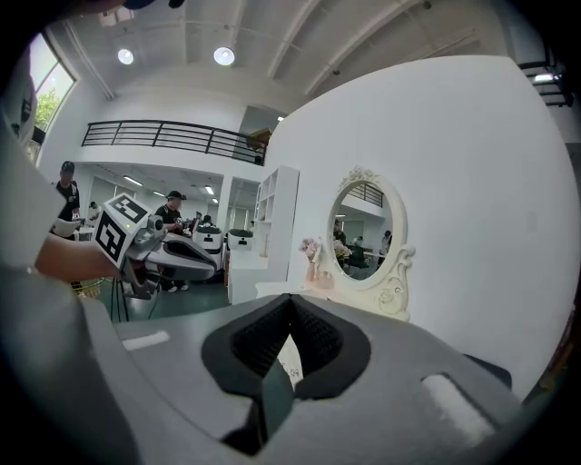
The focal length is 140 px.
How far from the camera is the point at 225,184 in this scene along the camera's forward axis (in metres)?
3.007

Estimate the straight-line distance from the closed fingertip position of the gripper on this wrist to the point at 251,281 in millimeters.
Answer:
1366

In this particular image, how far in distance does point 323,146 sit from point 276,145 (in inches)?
72.05

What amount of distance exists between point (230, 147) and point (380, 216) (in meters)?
3.753

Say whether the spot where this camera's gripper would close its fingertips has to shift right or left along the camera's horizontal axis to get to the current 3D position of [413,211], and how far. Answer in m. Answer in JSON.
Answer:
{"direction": "right", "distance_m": 0.529}

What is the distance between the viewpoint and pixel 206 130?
8.988ft

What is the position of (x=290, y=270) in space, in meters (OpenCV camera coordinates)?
(-0.006, 0.443, 1.443)

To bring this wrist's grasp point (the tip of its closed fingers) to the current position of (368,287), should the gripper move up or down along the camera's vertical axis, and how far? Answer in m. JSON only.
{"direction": "down", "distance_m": 0.238}

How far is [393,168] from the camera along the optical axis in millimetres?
548

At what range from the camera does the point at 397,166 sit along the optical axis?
53.1 centimetres

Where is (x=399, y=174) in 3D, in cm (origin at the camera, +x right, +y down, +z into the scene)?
(51.3, -25.5, 52.2)

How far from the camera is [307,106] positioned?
152.4 cm

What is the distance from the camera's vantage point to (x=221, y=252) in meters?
2.530

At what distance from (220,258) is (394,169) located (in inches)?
111.02

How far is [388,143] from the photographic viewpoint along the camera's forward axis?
56.1 centimetres

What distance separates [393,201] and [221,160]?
3.574 meters

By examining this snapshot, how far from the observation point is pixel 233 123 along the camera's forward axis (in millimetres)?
3098

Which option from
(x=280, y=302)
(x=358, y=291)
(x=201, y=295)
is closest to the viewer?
(x=280, y=302)

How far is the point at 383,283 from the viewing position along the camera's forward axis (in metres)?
0.540

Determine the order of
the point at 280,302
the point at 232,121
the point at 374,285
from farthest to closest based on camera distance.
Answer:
the point at 232,121
the point at 374,285
the point at 280,302

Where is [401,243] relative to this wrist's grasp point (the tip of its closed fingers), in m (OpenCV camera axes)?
(0.478, 0.010, 0.384)

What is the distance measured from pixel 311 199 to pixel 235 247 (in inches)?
73.76

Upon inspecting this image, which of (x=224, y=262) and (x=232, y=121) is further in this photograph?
(x=232, y=121)

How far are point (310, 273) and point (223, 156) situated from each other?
3.408 meters

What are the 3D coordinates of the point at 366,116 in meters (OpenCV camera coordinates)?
(0.493, -0.733, 0.681)

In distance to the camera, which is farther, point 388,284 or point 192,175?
point 192,175

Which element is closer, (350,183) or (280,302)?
(280,302)
